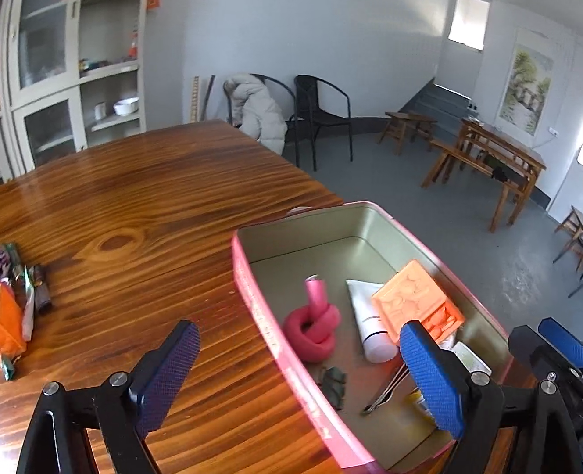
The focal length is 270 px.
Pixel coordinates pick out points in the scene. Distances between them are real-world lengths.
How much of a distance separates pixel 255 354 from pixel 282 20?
2405 millimetres

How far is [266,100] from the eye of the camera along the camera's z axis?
1644 mm

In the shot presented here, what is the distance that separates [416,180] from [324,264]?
2.42m

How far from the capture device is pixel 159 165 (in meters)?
0.46

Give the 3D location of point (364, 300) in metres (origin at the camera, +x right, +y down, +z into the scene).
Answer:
(0.070, 0.061, 0.249)

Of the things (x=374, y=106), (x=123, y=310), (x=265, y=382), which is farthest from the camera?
(x=374, y=106)

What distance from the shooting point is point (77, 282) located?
23.6 cm

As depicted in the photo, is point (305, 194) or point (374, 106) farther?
point (374, 106)

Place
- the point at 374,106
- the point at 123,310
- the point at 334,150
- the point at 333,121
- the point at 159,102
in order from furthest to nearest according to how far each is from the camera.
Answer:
the point at 374,106, the point at 334,150, the point at 333,121, the point at 159,102, the point at 123,310

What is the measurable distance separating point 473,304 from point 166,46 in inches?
80.80

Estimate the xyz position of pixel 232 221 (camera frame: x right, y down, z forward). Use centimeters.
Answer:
(-7.8, -2.1, 35.3)

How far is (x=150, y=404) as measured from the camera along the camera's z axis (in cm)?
6.2

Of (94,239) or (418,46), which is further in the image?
(418,46)

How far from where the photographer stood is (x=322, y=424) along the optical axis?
146 mm

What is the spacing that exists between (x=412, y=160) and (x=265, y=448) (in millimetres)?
3121

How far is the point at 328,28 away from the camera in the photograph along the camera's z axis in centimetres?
197.5

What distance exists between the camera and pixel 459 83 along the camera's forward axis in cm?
310.7

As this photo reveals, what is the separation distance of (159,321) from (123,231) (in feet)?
0.52

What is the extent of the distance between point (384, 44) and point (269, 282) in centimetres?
336.1

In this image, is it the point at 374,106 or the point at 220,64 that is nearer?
the point at 220,64

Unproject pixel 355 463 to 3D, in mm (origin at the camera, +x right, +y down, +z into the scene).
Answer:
(38, 136, 117)

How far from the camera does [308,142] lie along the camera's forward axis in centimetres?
258.8

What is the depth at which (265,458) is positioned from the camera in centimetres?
14.5
